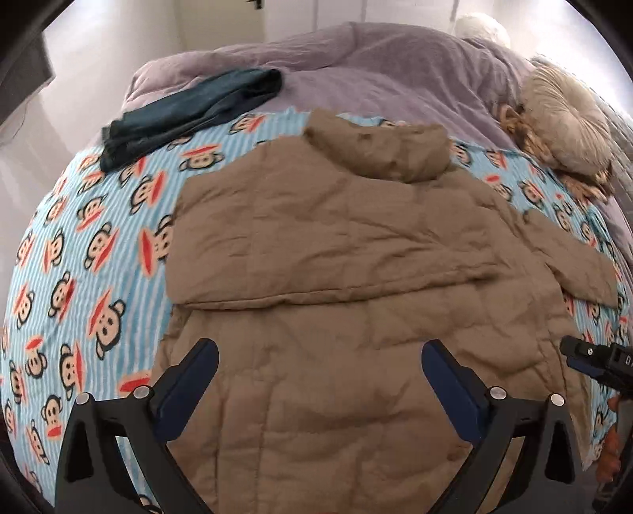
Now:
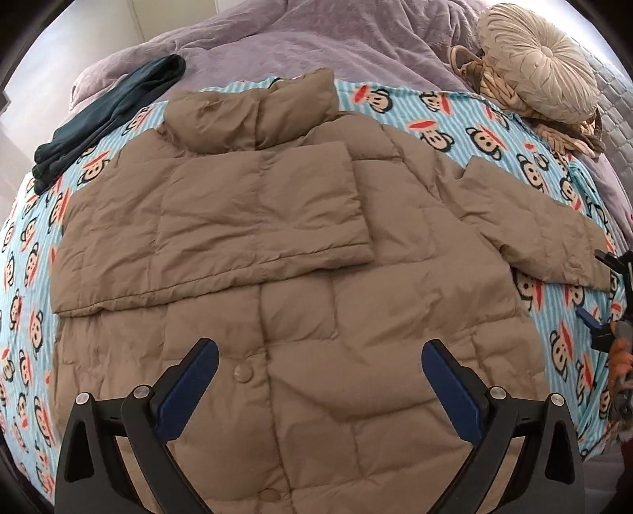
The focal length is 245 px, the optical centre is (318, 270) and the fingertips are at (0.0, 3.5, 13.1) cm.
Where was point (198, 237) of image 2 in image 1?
[396, 246]
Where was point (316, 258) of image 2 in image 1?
[476, 271]
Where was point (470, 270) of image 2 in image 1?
[543, 285]
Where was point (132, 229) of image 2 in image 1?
[319, 226]
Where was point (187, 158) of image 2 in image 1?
[351, 175]
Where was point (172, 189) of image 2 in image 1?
[355, 200]
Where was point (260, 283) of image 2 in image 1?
[444, 286]
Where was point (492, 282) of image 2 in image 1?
[554, 293]
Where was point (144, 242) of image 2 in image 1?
[337, 240]
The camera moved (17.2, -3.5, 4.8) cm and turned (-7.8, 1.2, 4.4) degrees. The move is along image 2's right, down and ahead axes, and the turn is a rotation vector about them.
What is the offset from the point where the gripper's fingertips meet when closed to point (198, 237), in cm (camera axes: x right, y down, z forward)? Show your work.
In image 1: (396, 246)
Lens distortion: too large to triangulate
Estimated depth ≈ 18.8 cm
Right of the camera ≈ -10.1 cm
Down from the camera ≈ -2.7 cm
Offset = (right, down, depth) − fingertips = (-10.1, -2.7, 18.8) − (0.0, 3.5, 13.1) = (-10.1, -6.2, 5.7) cm
Would closing now pinch that exact spot? no
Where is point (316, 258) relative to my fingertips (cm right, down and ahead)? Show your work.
In image 1: (476, 271)
Lens distortion: too large to triangulate
Estimated depth ≈ 18.7 cm
Right of the camera = (x − centre x) × depth / focal length = (316 − 318) × 18.7 / 245 = -0.2 cm
Down from the camera = (y − centre y) × depth / focal length = (258 − 270) × 18.7 / 245 = -0.9 cm
Offset = (right, down, depth) − fingertips = (-0.2, -0.9, 18.7) − (0.0, 3.5, 13.1) = (-0.2, -4.4, 5.6) cm
Would closing now pinch that exact spot? no
